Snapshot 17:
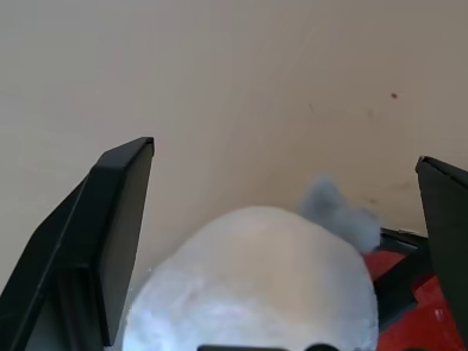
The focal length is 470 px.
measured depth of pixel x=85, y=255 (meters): 0.081
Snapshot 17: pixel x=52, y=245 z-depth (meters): 0.082
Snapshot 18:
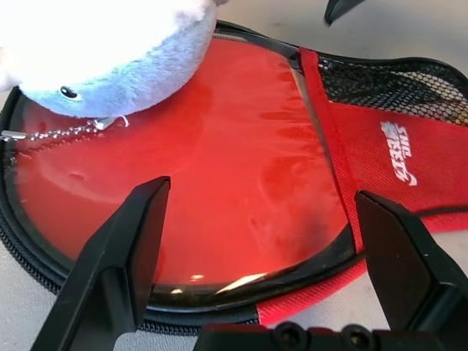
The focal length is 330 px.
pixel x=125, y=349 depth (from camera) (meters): 0.135
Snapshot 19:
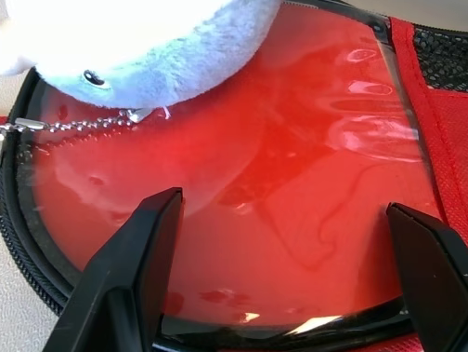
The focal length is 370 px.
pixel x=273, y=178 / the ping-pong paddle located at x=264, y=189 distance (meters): 0.006
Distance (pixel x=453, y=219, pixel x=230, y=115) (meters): 0.094
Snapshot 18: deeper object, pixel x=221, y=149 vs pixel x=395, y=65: pixel x=395, y=65
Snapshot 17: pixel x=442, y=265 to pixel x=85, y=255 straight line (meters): 0.079
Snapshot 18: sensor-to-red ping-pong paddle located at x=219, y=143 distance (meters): 0.179
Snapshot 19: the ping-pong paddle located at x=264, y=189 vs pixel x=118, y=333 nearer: pixel x=118, y=333
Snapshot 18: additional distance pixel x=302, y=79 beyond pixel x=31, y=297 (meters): 0.070
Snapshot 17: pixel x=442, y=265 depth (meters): 0.109
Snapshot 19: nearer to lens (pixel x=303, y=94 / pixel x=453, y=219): pixel x=453, y=219
